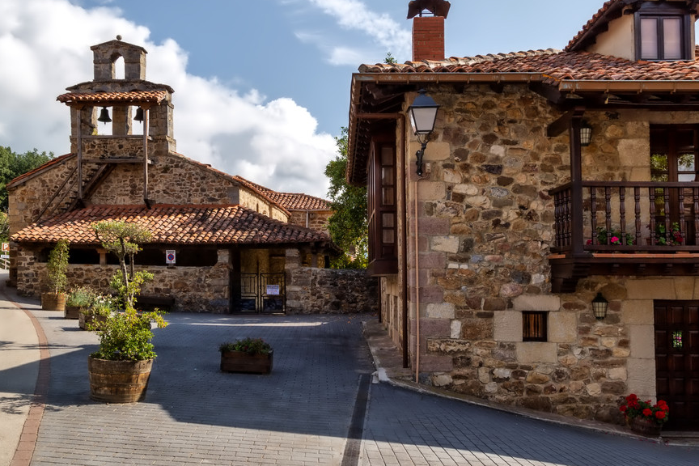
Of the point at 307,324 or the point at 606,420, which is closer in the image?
the point at 606,420

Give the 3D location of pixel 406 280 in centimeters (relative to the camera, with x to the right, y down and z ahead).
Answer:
(94, 77, 1058)

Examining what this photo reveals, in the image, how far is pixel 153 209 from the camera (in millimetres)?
24318

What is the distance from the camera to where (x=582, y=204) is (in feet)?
30.5

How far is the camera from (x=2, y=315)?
17.1 m

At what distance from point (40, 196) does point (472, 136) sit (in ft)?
69.1

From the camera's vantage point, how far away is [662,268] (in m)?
8.94

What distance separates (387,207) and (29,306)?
1295 centimetres

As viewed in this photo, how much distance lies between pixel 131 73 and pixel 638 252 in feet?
71.7

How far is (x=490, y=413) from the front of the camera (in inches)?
349

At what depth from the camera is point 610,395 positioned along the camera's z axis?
32.0 feet

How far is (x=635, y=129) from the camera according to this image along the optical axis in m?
9.71

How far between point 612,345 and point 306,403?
15.5 ft

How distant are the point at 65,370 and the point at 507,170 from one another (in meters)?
7.55

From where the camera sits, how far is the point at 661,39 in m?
10.6

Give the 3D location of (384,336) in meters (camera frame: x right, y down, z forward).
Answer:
(0.85, 2.46, 15.49)

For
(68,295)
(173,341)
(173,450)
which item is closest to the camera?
(173,450)

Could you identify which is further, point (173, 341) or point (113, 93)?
point (113, 93)

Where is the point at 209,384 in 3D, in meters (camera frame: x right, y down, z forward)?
(-2.09, 2.26, 9.91)

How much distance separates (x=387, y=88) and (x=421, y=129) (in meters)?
1.47

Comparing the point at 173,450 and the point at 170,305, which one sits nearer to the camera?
the point at 173,450

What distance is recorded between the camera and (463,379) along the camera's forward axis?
31.8 ft

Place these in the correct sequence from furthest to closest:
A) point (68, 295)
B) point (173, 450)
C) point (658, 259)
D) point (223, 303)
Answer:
point (223, 303), point (68, 295), point (658, 259), point (173, 450)
